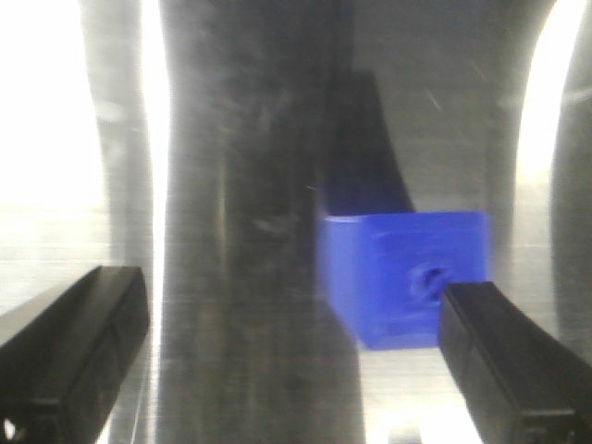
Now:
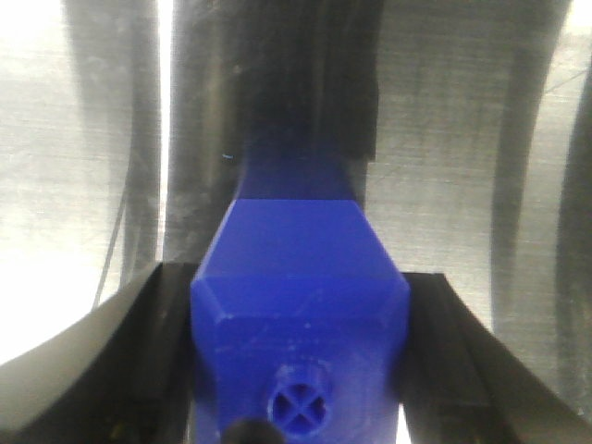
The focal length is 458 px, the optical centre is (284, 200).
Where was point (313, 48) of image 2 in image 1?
[364, 113]
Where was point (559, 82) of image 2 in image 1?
[527, 127]
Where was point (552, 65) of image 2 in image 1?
[520, 116]
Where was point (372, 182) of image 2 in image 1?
[413, 199]
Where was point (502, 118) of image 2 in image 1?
[494, 152]
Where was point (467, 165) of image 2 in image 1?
[476, 184]
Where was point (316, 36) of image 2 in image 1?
[366, 106]
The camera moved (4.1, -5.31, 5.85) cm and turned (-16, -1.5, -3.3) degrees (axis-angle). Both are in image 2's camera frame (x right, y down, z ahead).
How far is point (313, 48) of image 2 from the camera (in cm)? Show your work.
In image 1: (364, 113)
Lens distortion: small
Without the rotation = (364, 113) rotated by (16, 1.5, 3.3) degrees = (394, -26)
Parallax in x = 394 - 313 = 81 px
Pixels from centre = 394 - 284 = 110 px
Depth = (focal length * move right - pixels from centre * move ahead) / parallax = (458 * 4.1 - 110 * 5.85) / 81 = (1877.8 - 643.5) / 81 = 1234.3 / 81 = 15.2 cm
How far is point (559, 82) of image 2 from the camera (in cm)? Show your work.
In image 1: (527, 127)
Lens distortion: small
Without the rotation = (527, 127) rotated by (16, 1.5, 3.3) degrees = (573, 0)
Parallax in y = 0 - 82 = -82 px
Pixels from centre = 0 - 200 = -200 px
Depth = (focal length * move down - pixels from centre * move ahead) / parallax = (458 * (-5.31) - (-200) * 5.85) / (-82) = (-2431.98 - (-1170)) / (-82) = -1261.98 / (-82) = 15.4 cm
